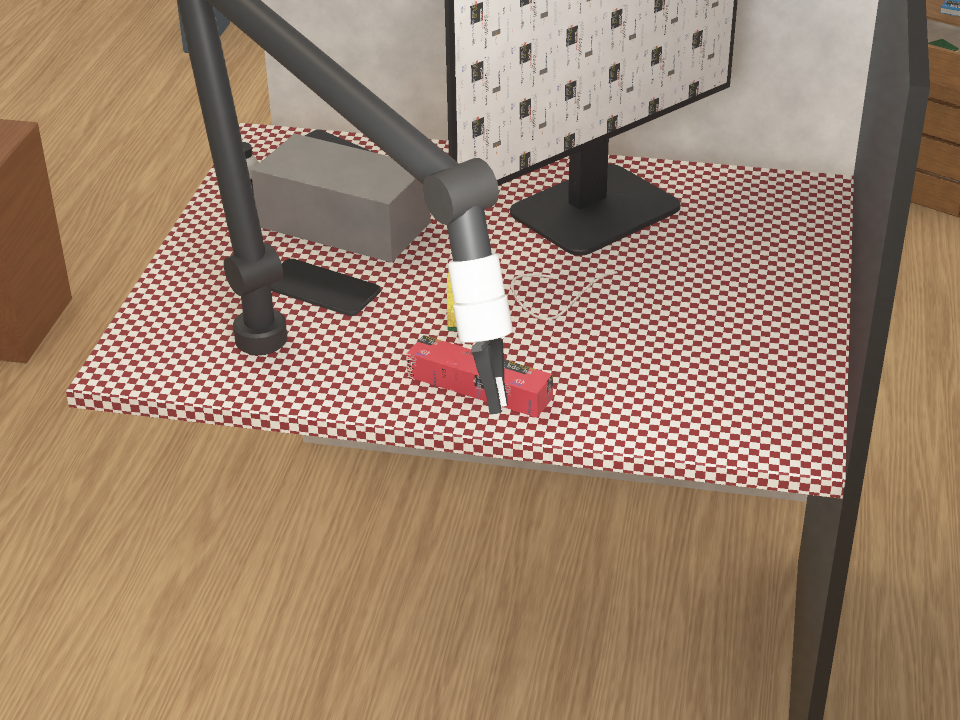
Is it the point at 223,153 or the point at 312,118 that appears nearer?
the point at 223,153

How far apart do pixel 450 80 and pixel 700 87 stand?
19.87 inches

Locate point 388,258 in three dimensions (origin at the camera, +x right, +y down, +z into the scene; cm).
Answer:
(-13.2, -14.6, 235.1)

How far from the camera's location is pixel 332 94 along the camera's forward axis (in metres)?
1.772

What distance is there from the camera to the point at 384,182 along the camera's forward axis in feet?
7.682

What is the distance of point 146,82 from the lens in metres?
4.627

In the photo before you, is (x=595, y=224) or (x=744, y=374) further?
(x=595, y=224)

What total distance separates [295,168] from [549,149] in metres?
0.371

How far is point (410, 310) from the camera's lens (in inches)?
88.83

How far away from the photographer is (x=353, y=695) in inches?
109.89

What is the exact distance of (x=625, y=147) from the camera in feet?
9.154

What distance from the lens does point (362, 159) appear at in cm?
239.5

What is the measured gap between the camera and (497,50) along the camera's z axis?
216.7cm

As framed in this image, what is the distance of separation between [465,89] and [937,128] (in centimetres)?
207.0

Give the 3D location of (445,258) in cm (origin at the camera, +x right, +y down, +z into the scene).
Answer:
(-5.0, -14.7, 236.0)

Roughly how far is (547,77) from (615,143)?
555 mm

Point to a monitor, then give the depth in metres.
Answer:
(578,99), 2.314 metres

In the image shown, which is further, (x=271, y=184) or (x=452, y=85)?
(x=271, y=184)
